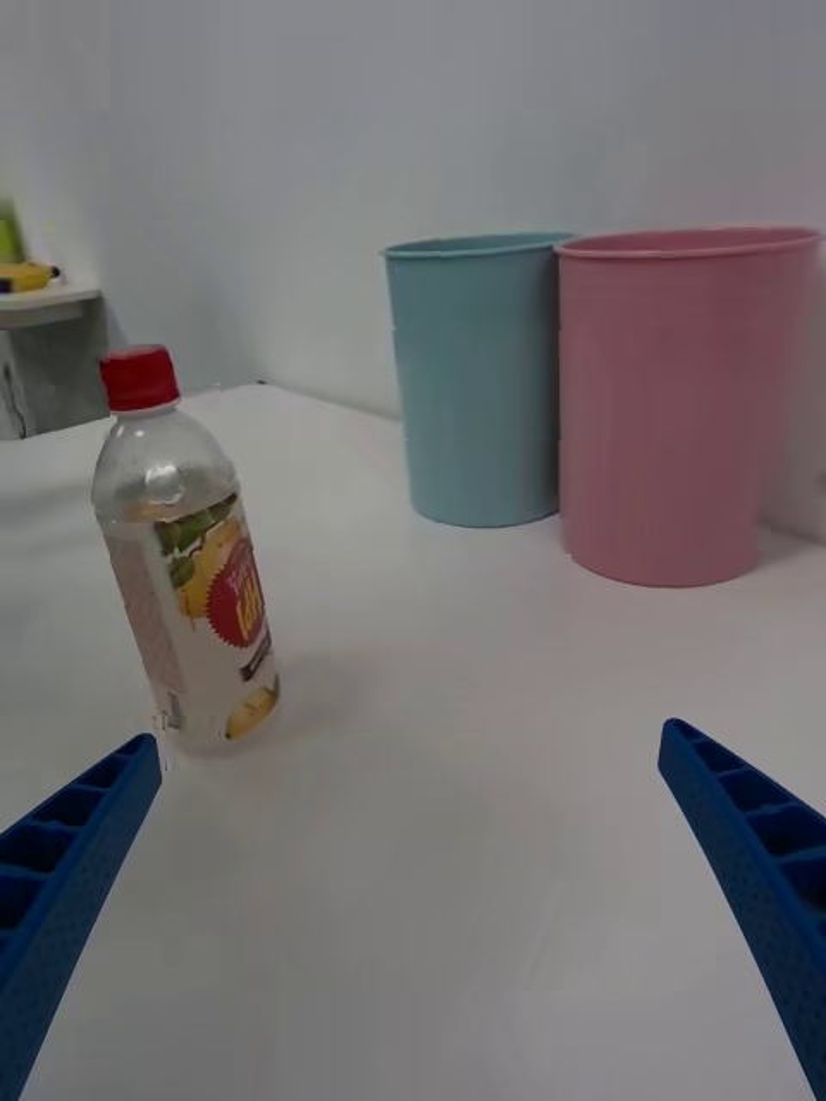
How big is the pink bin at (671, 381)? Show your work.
Physical size ≈ 26.6 cm
Edge pixels: (688, 230), (695, 583)
Size in pixels = √((695 − 688)² + (583 − 230)²) = 353 px
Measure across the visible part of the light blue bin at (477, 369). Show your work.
Physical size ≈ 26.4 cm
Edge pixels: (476, 238), (494, 525)
Size in pixels = √((494 − 476)² + (525 − 238)²) = 288 px
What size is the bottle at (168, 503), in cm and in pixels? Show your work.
Physical size ≈ 20.2 cm
Edge pixels: (121, 351), (241, 737)
Size in pixels = √((241 − 121)² + (737 − 351)²) = 404 px
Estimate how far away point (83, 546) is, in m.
0.614
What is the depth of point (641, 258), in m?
0.387
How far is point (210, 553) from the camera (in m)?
0.314
